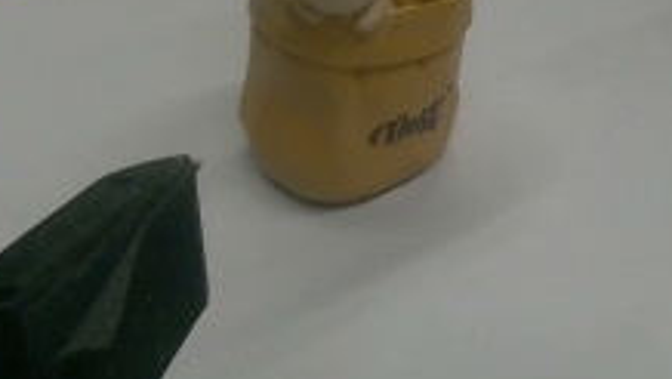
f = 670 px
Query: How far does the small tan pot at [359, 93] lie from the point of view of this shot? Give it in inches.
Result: 8.6
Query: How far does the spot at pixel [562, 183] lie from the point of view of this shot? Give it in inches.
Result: 10.4
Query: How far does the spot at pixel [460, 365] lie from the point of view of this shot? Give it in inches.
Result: 7.9
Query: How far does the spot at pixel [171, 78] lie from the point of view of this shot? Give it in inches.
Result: 12.4
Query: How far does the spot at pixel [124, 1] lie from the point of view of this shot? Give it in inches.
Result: 14.5
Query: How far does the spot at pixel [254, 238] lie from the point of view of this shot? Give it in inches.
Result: 9.4
